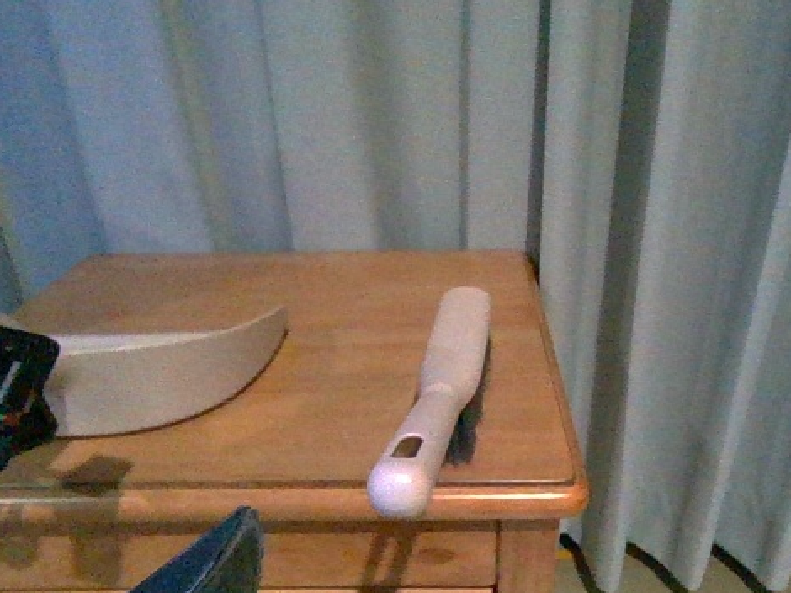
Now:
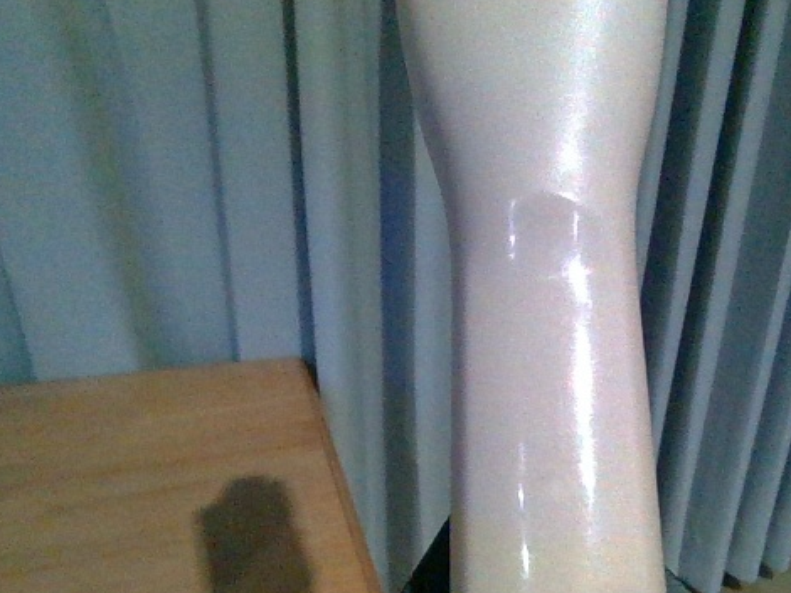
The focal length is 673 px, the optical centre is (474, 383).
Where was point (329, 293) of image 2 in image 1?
[558, 184]
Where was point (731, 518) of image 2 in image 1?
out of view
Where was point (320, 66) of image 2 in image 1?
out of view
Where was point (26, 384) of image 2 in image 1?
[284, 252]
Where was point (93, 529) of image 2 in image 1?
[329, 370]
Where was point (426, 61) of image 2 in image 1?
moved
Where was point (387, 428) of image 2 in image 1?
[602, 334]
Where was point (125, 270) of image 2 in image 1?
[374, 155]
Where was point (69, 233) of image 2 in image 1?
[331, 116]
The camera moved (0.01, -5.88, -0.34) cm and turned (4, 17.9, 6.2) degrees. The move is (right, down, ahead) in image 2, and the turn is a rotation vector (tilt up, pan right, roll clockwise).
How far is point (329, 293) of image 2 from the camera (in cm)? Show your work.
In image 1: (558, 184)
Lens distortion: small
With the camera's turn undone = (558, 184) rotated by (-4, -17.9, -6.2) degrees = (327, 235)
Shift in y = 235 - 293 = -58 px
Pixels from centre = 235 - 383 = -148 px
Depth = (focal length * move down - pixels from centre * move ahead) / shift = (673 * (-5.88) - (-148) * (-0.34)) / (-58) = (-3957.24 - 50.32) / (-58) = -4007.56 / (-58) = 69.1 cm
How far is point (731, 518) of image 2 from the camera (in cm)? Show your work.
In image 1: out of view, so can't triangulate
Depth ~ 105.0 cm
